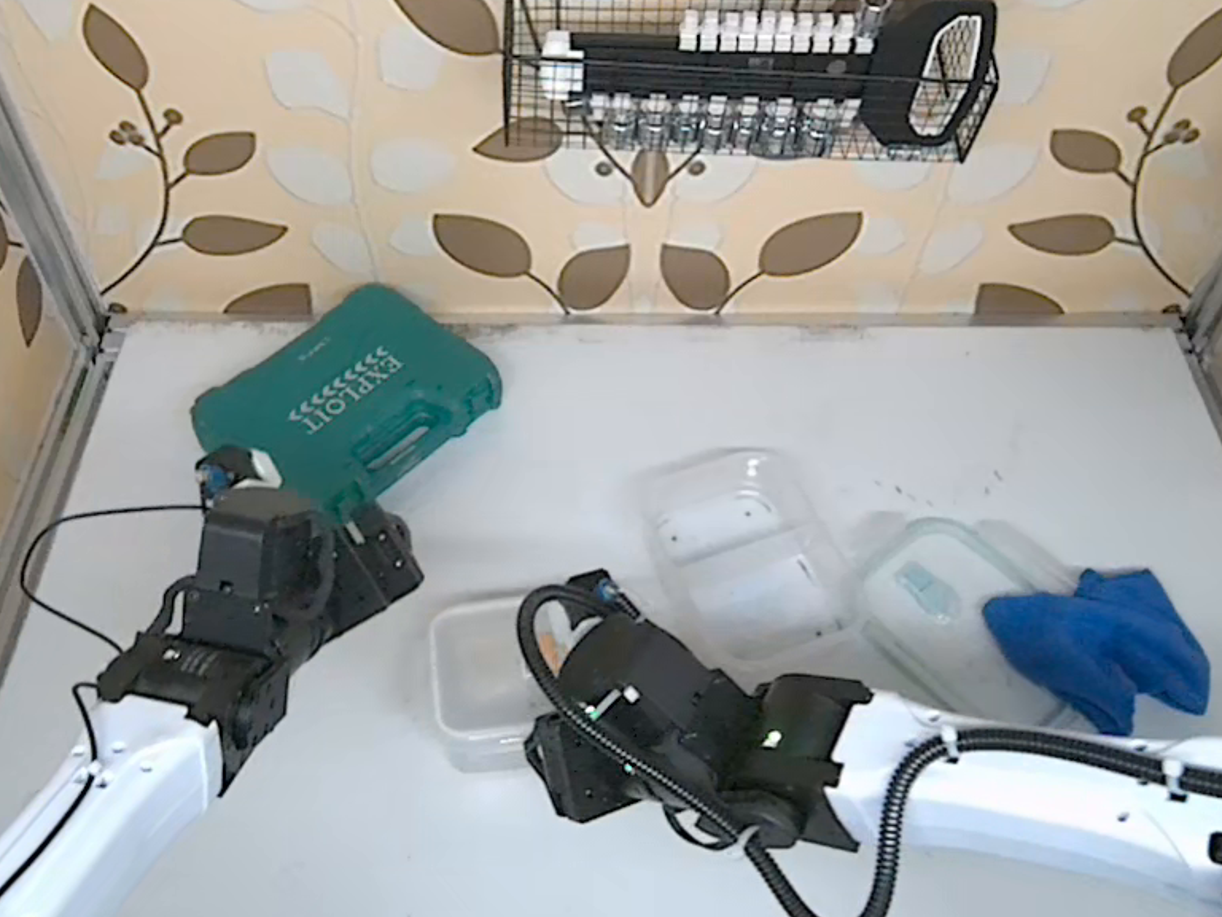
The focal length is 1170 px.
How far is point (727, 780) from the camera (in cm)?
59.9
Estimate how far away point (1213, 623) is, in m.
0.99
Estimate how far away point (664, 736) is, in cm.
62.8
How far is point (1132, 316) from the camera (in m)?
1.26
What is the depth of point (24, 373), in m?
1.10
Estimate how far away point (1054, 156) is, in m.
1.11
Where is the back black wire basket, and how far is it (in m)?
(762, 23), 0.827 m
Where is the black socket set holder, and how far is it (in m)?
(731, 77), 0.864 m
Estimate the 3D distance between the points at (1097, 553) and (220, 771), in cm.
79.2
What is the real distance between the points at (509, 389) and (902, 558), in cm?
41.0
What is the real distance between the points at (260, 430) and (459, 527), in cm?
20.7
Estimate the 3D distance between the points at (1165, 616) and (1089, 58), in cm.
48.8
